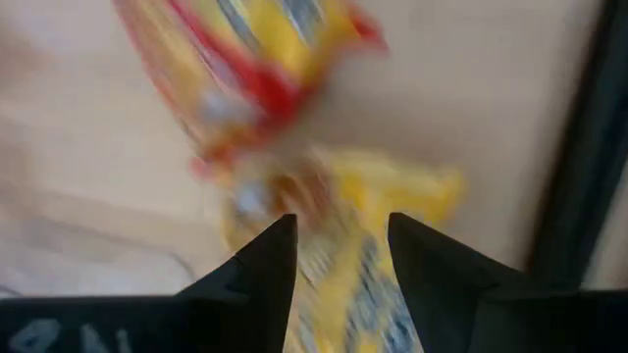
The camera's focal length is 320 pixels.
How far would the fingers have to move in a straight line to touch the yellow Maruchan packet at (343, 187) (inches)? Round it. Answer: Around 3 inches, I'd say.
